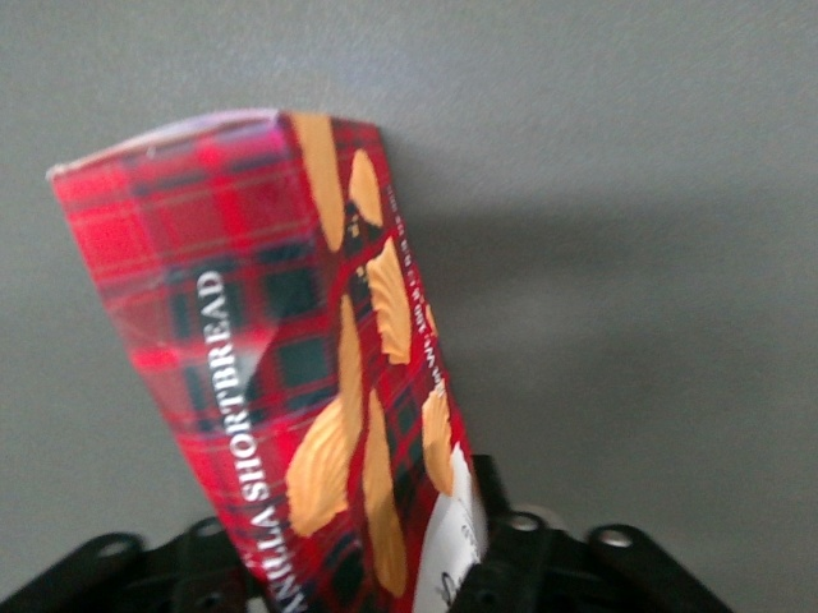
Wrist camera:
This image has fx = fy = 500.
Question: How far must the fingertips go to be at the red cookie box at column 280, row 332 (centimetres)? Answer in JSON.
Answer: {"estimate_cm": 9.6}

